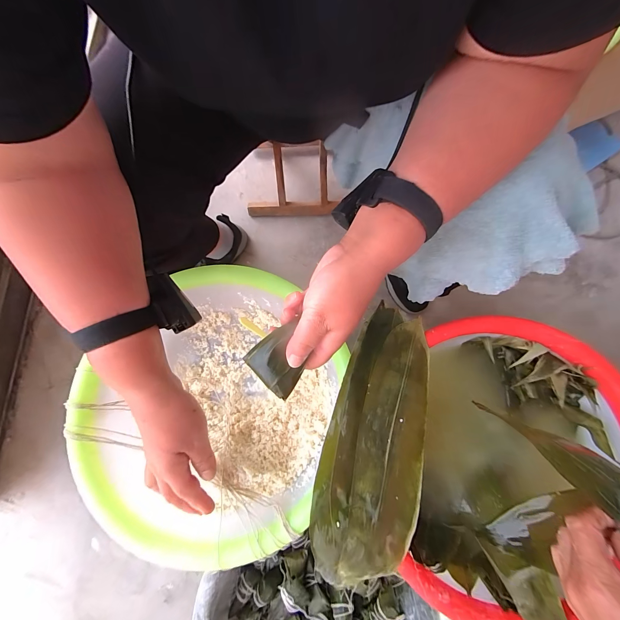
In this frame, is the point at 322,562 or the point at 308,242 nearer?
the point at 322,562

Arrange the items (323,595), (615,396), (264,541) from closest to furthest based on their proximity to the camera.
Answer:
(264,541) → (615,396) → (323,595)

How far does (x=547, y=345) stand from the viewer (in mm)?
370

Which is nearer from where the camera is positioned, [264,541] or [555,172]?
[555,172]

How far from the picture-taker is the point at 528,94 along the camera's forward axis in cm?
20.9

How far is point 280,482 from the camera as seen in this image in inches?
14.78

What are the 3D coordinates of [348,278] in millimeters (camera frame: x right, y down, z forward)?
(33, -27, 228)

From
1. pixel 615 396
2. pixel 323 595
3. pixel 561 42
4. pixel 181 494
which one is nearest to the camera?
pixel 561 42

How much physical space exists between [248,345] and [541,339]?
1.437 ft

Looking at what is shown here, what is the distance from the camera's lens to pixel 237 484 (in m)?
0.36

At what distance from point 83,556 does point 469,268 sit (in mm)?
951

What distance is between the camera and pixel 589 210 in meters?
0.26

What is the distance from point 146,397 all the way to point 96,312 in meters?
0.09

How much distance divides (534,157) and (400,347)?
0.24 meters

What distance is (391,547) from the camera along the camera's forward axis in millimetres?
319

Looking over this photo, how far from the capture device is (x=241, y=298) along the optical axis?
441 mm

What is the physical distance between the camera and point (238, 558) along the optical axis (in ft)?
1.02

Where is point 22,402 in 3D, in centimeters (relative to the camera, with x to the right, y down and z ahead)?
(-70.0, 22.5, 66.1)

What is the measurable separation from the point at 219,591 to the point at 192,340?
0.47 m

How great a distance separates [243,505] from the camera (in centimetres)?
34.7

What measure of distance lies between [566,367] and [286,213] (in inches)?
27.53

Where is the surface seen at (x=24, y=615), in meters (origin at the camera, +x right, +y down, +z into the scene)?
(-0.598, 0.640, 0.568)

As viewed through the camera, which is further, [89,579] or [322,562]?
[89,579]
